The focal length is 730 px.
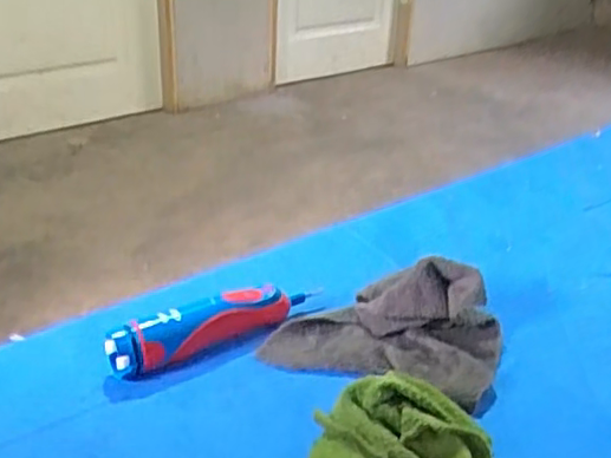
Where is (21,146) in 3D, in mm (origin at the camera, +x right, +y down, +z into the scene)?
(-906, -263, 2375)

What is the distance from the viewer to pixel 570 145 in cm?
83.8

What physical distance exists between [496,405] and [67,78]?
224.6 centimetres

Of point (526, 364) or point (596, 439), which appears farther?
point (526, 364)

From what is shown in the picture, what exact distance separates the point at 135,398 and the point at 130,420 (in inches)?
0.85

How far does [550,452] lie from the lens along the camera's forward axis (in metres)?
0.42

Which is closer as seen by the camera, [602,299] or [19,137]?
[602,299]

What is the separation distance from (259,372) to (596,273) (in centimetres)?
30.3

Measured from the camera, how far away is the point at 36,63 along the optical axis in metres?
2.18

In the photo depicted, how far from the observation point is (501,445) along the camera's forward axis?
1.411ft

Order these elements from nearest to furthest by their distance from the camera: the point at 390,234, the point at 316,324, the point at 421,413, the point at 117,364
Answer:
the point at 421,413, the point at 117,364, the point at 316,324, the point at 390,234

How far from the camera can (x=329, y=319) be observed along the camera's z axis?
0.52 meters

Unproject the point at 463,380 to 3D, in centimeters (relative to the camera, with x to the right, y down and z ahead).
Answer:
(10.2, 9.8, 46.5)

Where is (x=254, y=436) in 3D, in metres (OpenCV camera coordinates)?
(-0.030, 0.121, 0.427)

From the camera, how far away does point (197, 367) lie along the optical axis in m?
0.48

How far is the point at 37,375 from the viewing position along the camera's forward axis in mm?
471

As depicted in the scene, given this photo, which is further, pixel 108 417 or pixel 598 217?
pixel 598 217

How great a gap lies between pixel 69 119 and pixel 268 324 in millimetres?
2257

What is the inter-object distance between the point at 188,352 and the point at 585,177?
47.3cm

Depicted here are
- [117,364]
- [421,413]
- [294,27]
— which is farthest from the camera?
[294,27]

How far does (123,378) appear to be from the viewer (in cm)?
46.5

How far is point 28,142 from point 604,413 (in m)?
2.22

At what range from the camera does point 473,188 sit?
716mm
